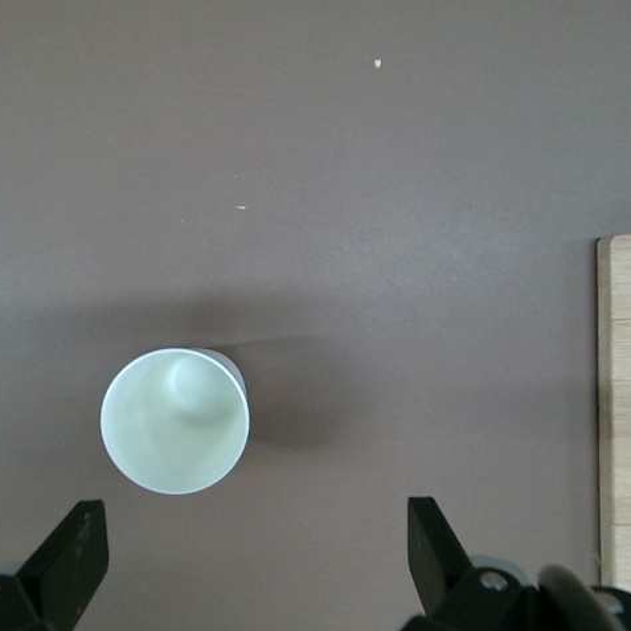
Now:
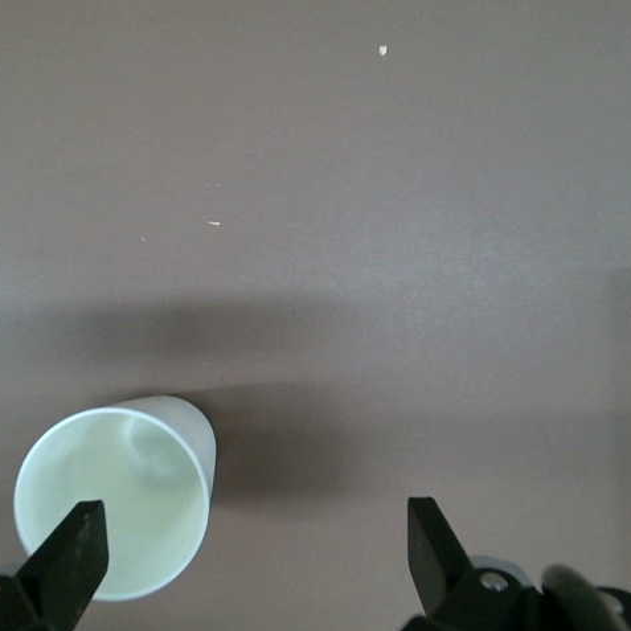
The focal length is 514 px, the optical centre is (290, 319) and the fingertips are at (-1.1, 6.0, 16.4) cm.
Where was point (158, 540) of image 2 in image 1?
[207, 458]
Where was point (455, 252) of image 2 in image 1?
[438, 228]
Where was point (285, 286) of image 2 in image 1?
[299, 258]
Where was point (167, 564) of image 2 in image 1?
[212, 472]
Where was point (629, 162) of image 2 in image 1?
[578, 153]
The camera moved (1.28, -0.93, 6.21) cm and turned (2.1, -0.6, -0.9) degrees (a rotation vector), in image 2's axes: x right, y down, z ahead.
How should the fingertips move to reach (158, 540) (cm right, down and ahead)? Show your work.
In image 1: (207, 458)
Lens distortion: small
Without the rotation = (207, 458) rotated by (-2.1, 0.6, 0.9) degrees = (209, 477)
Disparity in y = 477 − 540 = -63 px
Pixels from centre = 477 − 319 = 158 px
Depth = (focal length × move down − pixels from centre × move ahead) / disparity = (514 × (-0.93) − 158 × 6.21) / (-63) = (-478.02 − 981.18) / (-63) = -1459.2 / (-63) = 23.2 cm
Right of the camera = (x − centre x) × depth / focal length = (158 − 290) × 23.2 / 514 = -6.0 cm
Down from the camera = (y − centre y) × depth / focal length = (540 − 319) × 23.2 / 514 = 10.0 cm
Offset = (right, down, depth) − fingertips = (-6.0, 10.0, 23.2) − (-1.1, 6.0, 16.4) = (-4.9, 4.0, 6.8) cm
Between the fingers? no
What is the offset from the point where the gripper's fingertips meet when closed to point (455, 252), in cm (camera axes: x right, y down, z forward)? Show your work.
In image 1: (438, 228)
Lens distortion: small
Without the rotation = (438, 228) rotated by (-2.1, 0.6, 0.9) degrees = (444, 249)
Disparity in x = 444 − 455 = -11 px
Pixels from centre = 444 − 290 = 154 px
Depth = (focal length × move right − pixels from centre × move ahead) / disparity = (514 × 1.28 − 154 × 6.21) / (-11) = (657.92 − 956.34) / (-11) = -298.42 / (-11) = 27.1 cm
Right of the camera = (x − centre x) × depth / focal length = (455 − 290) × 27.1 / 514 = 8.7 cm
Down from the camera = (y − centre y) × depth / focal length = (252 − 319) × 27.1 / 514 = -3.5 cm
Offset = (right, down, depth) − fingertips = (8.7, -3.5, 27.1) − (-1.1, 6.0, 16.4) = (9.8, -9.5, 10.7) cm
Between the fingers? no
